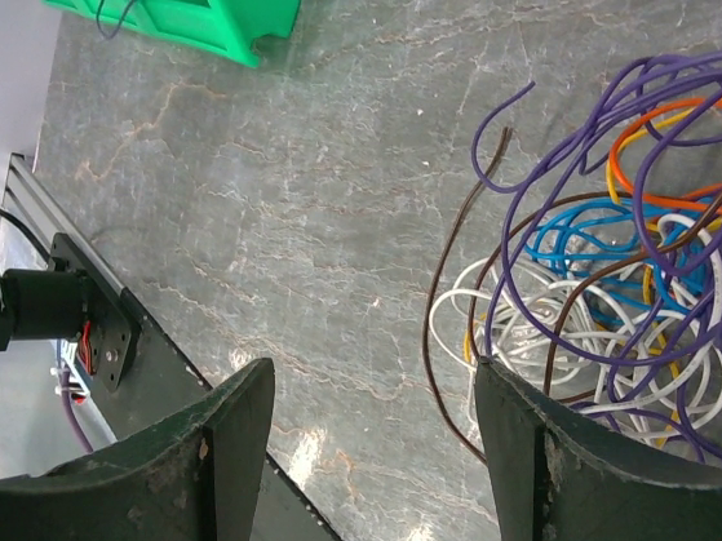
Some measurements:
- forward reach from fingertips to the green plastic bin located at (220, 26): 21.2 centimeters
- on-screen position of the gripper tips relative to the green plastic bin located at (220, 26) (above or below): below
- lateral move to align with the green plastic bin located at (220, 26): left: 8.2 centimeters
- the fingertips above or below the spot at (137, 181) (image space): below
